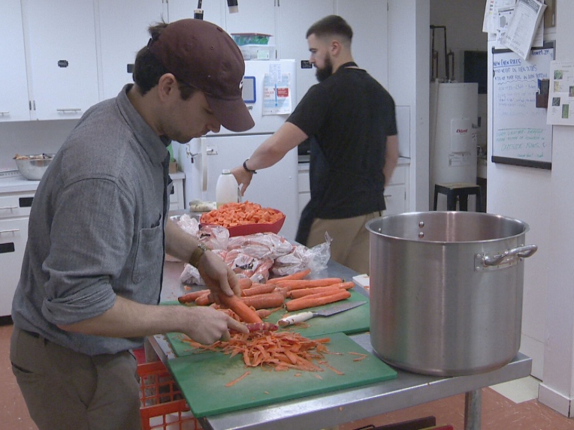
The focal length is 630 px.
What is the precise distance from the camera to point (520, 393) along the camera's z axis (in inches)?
121

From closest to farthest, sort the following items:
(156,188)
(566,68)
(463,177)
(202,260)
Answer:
(156,188) < (202,260) < (566,68) < (463,177)

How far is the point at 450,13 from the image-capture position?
6.10 m

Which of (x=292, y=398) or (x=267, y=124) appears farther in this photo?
(x=267, y=124)

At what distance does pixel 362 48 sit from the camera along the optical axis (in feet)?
17.5

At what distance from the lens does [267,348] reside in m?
1.41

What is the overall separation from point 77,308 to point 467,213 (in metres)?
0.87

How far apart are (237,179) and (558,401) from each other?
5.93ft

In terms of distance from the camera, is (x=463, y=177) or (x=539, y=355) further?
(x=463, y=177)

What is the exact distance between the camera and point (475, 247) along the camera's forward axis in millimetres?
1162

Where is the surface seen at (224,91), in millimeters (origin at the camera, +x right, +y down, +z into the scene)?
(-127, -250, 1295)

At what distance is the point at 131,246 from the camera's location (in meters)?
1.28

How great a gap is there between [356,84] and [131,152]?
170cm

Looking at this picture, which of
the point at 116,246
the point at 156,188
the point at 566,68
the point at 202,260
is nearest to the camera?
the point at 116,246

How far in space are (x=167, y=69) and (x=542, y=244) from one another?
2359 millimetres

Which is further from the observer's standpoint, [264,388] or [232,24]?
[232,24]

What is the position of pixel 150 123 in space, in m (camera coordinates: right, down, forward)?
(-0.29, -0.19, 1.36)

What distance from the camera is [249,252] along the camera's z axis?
2139 millimetres

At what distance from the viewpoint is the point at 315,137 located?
2872 millimetres

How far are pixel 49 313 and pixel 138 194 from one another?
0.92 feet

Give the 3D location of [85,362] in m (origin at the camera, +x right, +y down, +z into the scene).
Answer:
(-0.44, 0.32, 1.41)

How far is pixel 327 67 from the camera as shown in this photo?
2949mm

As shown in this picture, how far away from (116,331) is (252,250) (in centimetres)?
93
